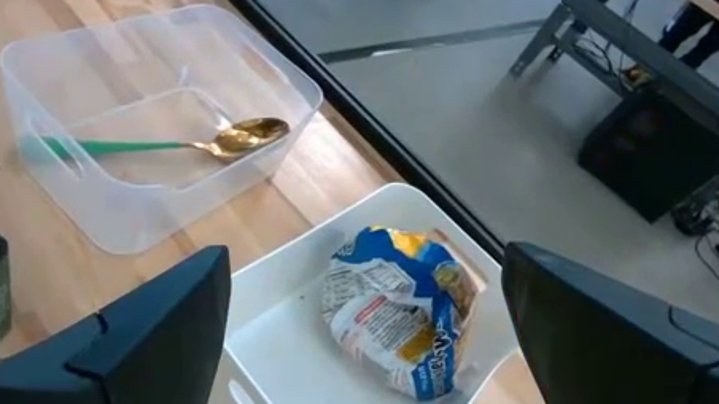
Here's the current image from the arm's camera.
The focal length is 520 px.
Tapping the green handle at 107,148 on its right edge sends it which way, away from the centre or toward the centre of the image? Answer: away from the centre
If each half of the frame held a separate inventory, which half's inventory, left or right, would be missing the white bin at 153,77? Answer: right
